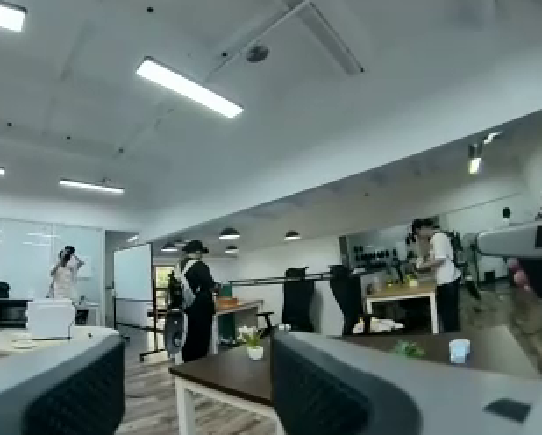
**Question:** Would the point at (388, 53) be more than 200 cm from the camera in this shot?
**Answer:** Yep.

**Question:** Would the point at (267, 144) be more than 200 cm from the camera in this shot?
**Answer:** Yep.

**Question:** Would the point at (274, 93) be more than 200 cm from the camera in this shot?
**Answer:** Yep.

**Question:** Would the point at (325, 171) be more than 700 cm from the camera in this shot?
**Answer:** Nope.

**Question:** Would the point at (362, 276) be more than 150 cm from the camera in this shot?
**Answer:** Yep.

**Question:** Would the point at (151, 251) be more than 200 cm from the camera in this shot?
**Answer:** Yep.

